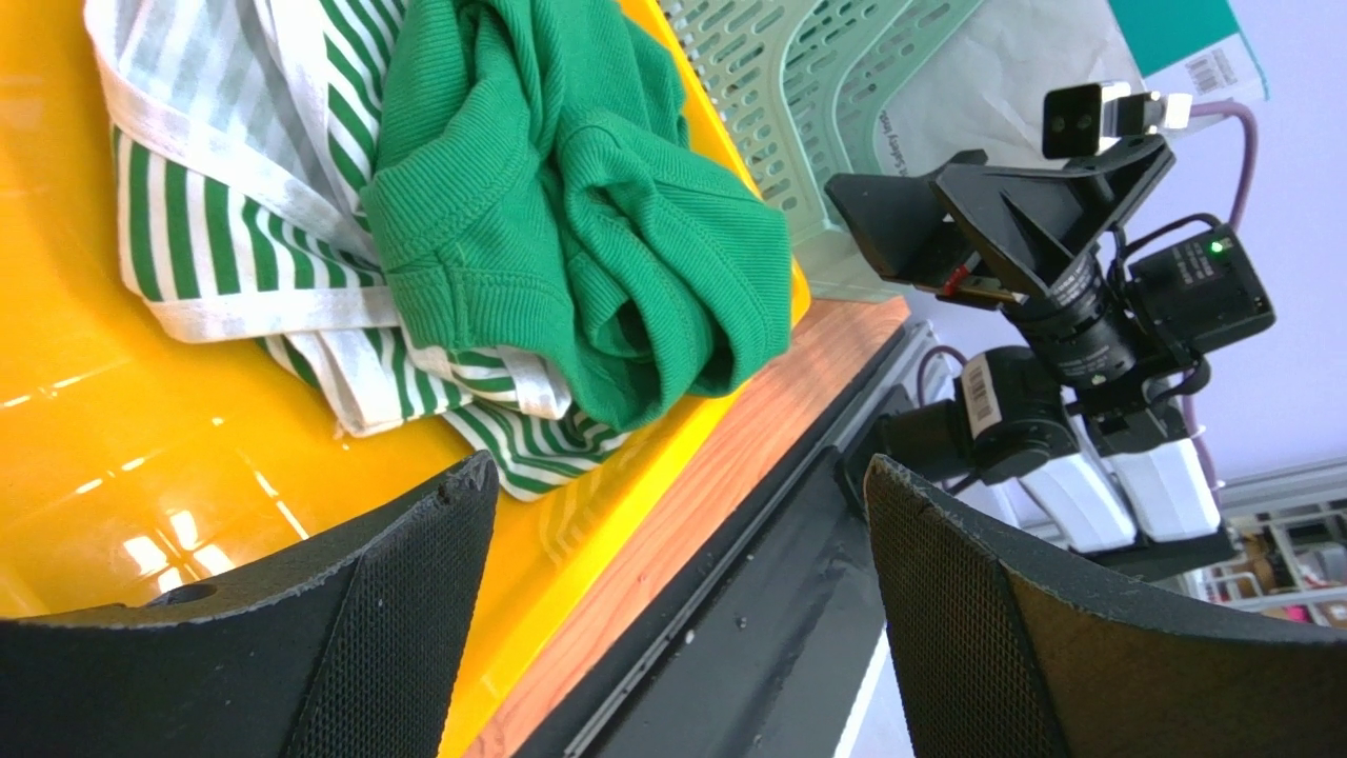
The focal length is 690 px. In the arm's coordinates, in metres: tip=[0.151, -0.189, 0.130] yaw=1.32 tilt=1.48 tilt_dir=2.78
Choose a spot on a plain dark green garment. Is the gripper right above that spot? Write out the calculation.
Plain dark green garment: at (582, 248)
Spot straight below the gripper: (390, 577)
Offset right in the image ≈ 0.005 m
Offset up in the image ≈ 0.099 m
Image right, in the arm's axes = (cos(yaw), sin(yaw)) = (cos(1.32), sin(1.32)) = (0.248, 0.969)
Image up, in the arm's axes = (-sin(yaw), cos(yaw)) = (-0.969, 0.248)
Move = offset right × image right + offset up × image up = 0.005 × (0.248, 0.969) + 0.099 × (-0.969, 0.248) = (-0.095, 0.029) m
Target = tip + move = (0.151, -0.189) + (-0.095, 0.029) = (0.056, -0.160) m
Length of the move = √((-0.095)² + 0.029²) = 0.099 m
Lined up (within 0.02 m)? 0.099 ≥ 0.02, so no
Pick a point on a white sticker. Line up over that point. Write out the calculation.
White sticker: at (980, 393)
Spot straight below the gripper: (390, 577)
Offset right in the image ≈ 0.352 m
Offset up in the image ≈ 0.191 m
Image right, in the arm's axes = (cos(yaw), sin(yaw)) = (cos(1.32), sin(1.32)) = (0.248, 0.969)
Image up, in the arm's axes = (-sin(yaw), cos(yaw)) = (-0.969, 0.248)
Move = offset right × image right + offset up × image up = 0.352 × (0.248, 0.969) + 0.191 × (-0.969, 0.248) = (-0.098, 0.388) m
Target = tip + move = (0.151, -0.189) + (-0.098, 0.388) = (0.053, 0.199) m
Length of the move = √((-0.098)² + 0.388²) = 0.400 m
Lined up to begin with (within 0.02 m)? 0.400 ≥ 0.02, so no
